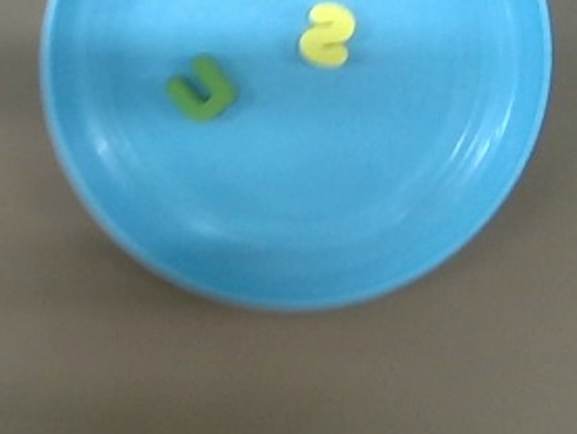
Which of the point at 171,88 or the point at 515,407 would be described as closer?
the point at 171,88

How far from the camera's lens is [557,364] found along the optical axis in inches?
15.31

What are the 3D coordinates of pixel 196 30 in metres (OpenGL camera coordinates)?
(-0.037, 0.075, -0.319)

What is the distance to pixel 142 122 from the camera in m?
0.330

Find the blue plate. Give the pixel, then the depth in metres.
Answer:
(450, 209), 0.341 metres

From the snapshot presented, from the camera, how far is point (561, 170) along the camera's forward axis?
35.6cm

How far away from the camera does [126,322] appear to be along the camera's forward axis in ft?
1.222

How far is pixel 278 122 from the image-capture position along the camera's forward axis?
0.335 meters

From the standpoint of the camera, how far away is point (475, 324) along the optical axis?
0.380 metres

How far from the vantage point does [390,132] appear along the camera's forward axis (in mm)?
339

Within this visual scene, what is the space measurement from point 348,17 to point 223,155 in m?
0.076

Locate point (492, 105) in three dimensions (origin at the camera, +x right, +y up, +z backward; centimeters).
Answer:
(8.0, 4.5, -32.9)

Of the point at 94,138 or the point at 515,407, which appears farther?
the point at 515,407

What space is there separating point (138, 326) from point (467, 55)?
0.616 ft

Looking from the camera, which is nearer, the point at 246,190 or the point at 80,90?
the point at 80,90

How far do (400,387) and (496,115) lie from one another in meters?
0.137

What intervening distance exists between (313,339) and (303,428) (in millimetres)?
48

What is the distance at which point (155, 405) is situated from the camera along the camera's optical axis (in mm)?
389
